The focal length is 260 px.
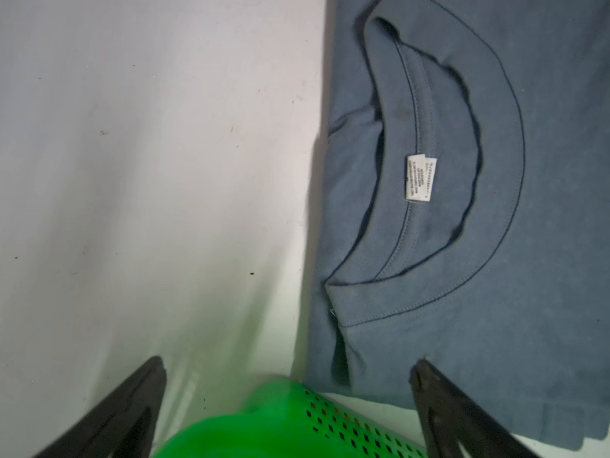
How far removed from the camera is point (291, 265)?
0.613ft

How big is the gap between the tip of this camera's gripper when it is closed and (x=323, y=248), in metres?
0.096

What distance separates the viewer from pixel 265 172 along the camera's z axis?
18.6cm

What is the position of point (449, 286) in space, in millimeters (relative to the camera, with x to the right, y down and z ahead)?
(94, 35, 175)

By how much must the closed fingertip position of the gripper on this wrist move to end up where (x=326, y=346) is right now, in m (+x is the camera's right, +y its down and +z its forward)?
(0.019, 0.028, 0.087)

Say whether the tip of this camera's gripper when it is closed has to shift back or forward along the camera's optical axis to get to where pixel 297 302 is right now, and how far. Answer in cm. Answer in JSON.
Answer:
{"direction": "forward", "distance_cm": 9.2}

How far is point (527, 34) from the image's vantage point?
0.170 meters

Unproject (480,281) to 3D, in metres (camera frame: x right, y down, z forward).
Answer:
(0.115, 0.032, 0.176)

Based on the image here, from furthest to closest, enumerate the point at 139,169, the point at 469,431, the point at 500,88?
the point at 139,169, the point at 500,88, the point at 469,431

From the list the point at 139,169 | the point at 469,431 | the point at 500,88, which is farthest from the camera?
the point at 139,169

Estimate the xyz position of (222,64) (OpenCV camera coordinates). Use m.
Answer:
(-0.062, -0.114, 0.185)

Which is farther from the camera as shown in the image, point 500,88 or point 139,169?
point 139,169

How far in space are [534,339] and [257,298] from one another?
0.187 meters

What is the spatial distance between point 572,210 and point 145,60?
0.313 meters

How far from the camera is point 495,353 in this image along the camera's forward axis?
179mm

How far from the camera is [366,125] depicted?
17.6 centimetres

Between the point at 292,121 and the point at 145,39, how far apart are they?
5.15 inches

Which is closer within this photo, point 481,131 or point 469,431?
point 469,431

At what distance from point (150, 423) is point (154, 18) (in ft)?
0.802

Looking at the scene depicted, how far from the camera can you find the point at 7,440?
20.7 centimetres

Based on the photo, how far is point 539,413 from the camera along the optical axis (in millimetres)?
181

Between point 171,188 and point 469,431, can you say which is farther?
point 171,188

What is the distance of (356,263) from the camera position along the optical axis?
17.5 cm

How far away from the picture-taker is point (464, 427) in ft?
0.239

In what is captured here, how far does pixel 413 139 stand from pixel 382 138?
0.020 metres

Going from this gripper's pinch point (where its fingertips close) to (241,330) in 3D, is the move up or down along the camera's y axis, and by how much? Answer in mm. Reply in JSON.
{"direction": "down", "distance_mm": 23}

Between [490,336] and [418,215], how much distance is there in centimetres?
8.9
